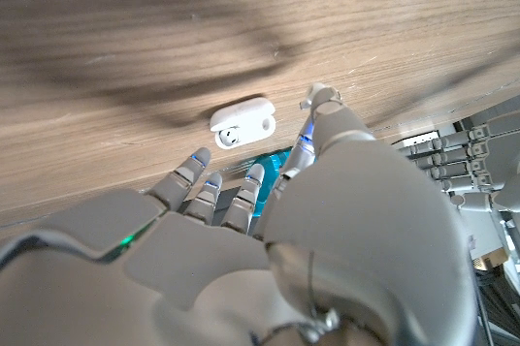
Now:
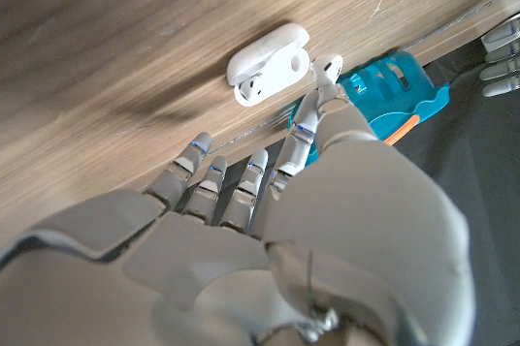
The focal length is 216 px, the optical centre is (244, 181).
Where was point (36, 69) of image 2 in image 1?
[76, 79]
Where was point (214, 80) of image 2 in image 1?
[199, 124]
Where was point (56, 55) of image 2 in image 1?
[98, 75]
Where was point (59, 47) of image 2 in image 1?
[104, 71]
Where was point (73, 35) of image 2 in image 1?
[119, 67]
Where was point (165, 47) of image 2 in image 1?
[176, 93]
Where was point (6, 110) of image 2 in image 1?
[27, 99]
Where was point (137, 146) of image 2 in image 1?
[111, 159]
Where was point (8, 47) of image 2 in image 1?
[69, 61]
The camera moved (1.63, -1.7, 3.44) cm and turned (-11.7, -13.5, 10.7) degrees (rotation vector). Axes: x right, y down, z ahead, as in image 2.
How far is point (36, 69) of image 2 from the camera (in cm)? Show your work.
Match in image 1: (76, 79)
Lens distortion: small, but non-square pixels can throw off triangulation
Estimated depth ~ 9.5 cm
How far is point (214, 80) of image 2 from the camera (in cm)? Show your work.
Match in image 1: (199, 124)
Lens distortion: small, but non-square pixels can throw off triangulation
Estimated depth ~ 17.0 cm
